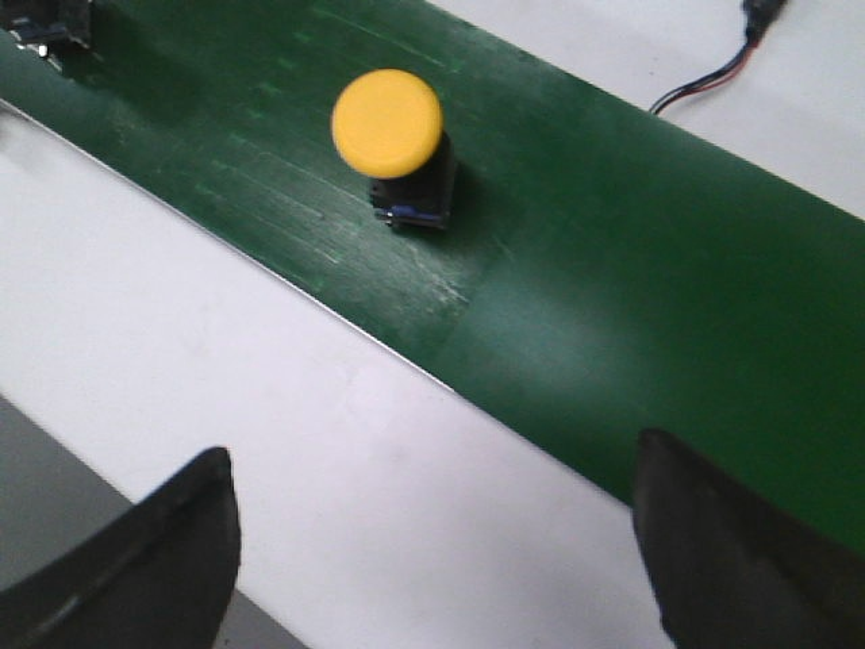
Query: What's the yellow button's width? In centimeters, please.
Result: approx. 3.7 cm
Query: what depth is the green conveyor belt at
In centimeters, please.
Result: approx. 27.8 cm
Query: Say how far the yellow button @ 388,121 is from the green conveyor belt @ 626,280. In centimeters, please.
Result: approx. 12.3 cm
